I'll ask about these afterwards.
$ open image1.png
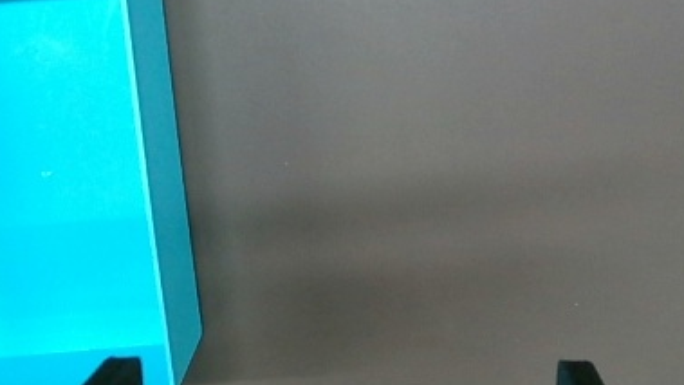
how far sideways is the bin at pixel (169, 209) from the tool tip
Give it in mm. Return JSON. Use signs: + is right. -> {"right_mm": -125}
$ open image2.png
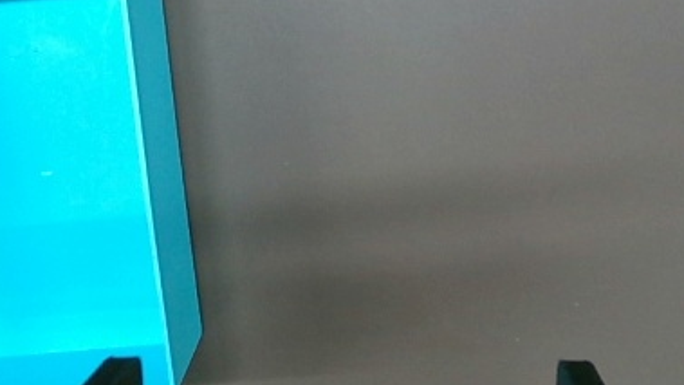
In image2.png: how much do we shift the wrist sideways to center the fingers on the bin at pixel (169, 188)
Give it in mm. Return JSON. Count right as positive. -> {"right_mm": -124}
